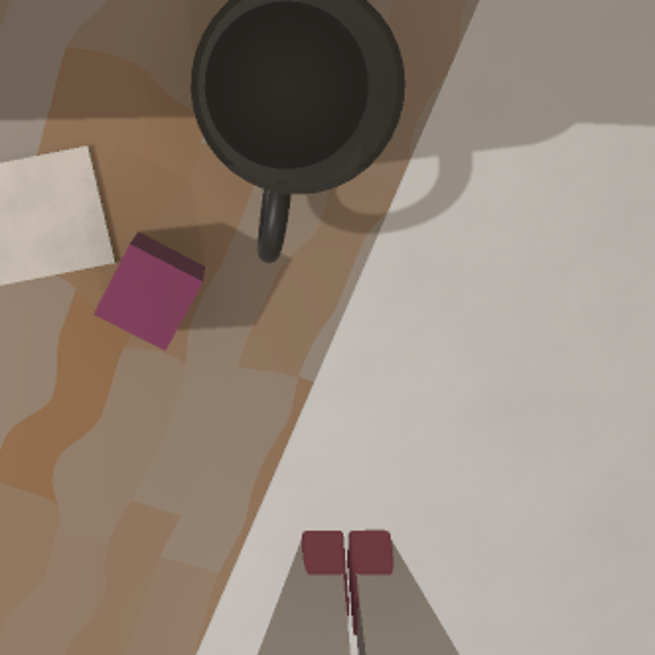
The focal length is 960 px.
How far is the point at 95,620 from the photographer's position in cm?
53.4

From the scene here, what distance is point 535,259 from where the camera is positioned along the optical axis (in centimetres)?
50.7

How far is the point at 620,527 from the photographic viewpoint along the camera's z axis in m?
0.550

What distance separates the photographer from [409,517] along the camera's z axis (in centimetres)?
53.7

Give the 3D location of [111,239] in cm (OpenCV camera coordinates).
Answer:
(-11.0, -4.5, 48.2)

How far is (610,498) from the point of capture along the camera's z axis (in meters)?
0.545

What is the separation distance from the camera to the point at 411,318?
0.508 metres

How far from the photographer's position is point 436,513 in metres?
0.538

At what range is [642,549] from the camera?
21.84 inches
